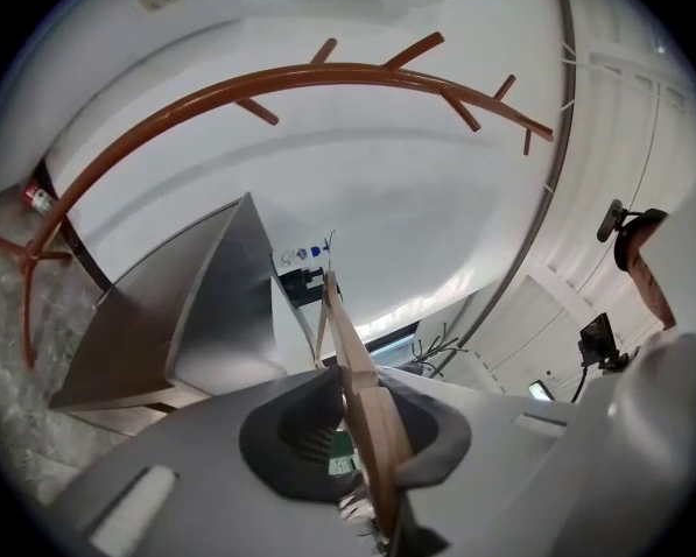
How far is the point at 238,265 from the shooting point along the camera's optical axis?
241 millimetres

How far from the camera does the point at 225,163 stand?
351 millimetres

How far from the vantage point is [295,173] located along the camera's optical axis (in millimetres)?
433

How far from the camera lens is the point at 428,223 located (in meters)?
0.71

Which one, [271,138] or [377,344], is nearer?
[271,138]

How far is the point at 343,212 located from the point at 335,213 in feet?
0.09

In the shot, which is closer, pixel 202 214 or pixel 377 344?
pixel 202 214

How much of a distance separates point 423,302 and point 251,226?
1.10 metres

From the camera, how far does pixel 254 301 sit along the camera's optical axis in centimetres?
26.4

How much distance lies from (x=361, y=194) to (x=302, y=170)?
0.20 m

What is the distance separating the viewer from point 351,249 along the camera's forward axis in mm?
660

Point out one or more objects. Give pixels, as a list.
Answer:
- reddish-brown coat rack (271,79)

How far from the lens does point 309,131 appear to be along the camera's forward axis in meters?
0.38

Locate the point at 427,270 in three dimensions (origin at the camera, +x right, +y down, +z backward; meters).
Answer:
(0.436, -0.043, -0.920)

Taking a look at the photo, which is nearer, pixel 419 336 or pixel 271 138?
pixel 271 138

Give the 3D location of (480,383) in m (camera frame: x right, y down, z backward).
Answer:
(2.194, 1.736, -2.221)

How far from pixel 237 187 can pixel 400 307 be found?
99.8 cm

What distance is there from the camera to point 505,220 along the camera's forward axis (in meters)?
0.91
